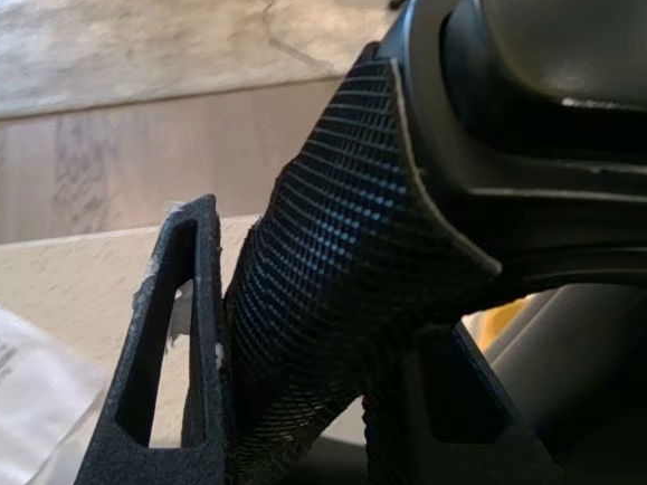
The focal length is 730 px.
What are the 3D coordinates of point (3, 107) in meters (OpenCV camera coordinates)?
(-0.899, -0.381, 1.923)

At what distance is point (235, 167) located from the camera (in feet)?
5.95

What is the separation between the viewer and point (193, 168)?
5.948 ft

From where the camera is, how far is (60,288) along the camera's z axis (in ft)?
1.68

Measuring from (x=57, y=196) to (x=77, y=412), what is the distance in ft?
4.61

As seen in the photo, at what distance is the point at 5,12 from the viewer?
2178 millimetres

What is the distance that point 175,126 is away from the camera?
6.229ft

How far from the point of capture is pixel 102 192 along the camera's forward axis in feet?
5.75

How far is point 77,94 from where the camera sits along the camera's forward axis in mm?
1966

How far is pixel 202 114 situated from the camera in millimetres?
1928

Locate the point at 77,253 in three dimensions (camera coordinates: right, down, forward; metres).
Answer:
(-0.188, 0.008, 0.529)

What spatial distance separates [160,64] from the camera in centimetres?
204.3

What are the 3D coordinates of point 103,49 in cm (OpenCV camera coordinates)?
(-65.8, -57.6, 208.0)

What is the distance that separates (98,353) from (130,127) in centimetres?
150.8
